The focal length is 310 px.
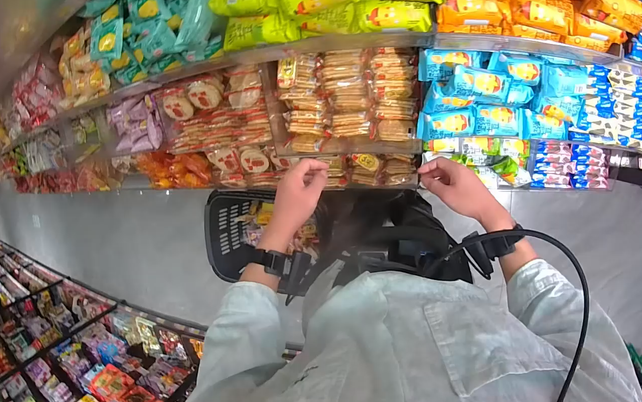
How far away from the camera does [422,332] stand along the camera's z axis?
0.297 m

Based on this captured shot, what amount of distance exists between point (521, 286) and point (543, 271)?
38 mm

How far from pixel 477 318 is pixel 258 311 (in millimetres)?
284

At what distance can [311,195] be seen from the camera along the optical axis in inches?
19.59

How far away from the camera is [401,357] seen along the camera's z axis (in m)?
0.269

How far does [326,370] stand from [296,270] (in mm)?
211

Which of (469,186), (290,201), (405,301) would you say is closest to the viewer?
(405,301)

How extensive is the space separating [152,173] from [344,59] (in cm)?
73.1

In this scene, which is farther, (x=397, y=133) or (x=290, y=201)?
(x=397, y=133)

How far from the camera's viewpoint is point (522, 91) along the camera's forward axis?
0.424 m

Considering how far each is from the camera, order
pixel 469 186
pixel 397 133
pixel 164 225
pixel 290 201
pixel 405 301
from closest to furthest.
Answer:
pixel 405 301 < pixel 469 186 < pixel 290 201 < pixel 397 133 < pixel 164 225

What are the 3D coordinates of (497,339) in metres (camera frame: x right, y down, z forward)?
(0.166, 0.135, 0.241)

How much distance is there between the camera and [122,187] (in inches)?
44.64

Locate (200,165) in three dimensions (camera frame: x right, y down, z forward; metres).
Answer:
(-0.356, -0.101, 0.859)

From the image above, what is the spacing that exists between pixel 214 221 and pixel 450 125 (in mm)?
1017

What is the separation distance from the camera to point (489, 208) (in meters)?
0.409

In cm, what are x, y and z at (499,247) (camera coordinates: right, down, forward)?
(25.7, 6.9, 39.2)

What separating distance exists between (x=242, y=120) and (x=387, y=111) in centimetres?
31.8

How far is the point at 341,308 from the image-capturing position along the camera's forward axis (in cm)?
43.0

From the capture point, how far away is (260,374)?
37.6 cm

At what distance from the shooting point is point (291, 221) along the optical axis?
0.481m
